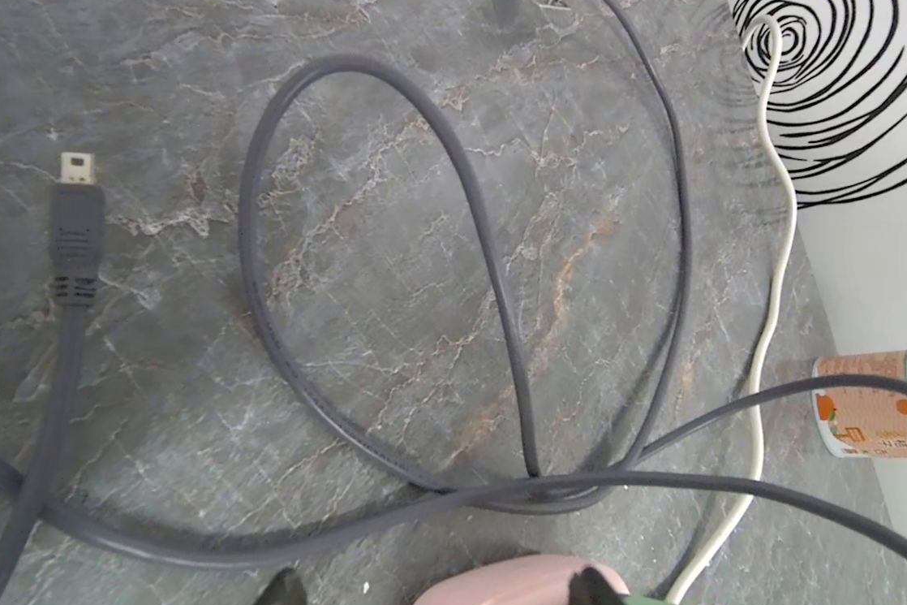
I want to know how far the free mini plug @ 76,206 is from the camera. (Unit: cm)
14
At what distance from the camera does the small can @ 871,404 appear, in cm?
40
Q: in the gripper's frame, how should the end effector translate to align with the free mini plug @ 76,206, in cm?
left: 10, then up: 4
am i left of the small can @ 871,404
Return a boolean.
True
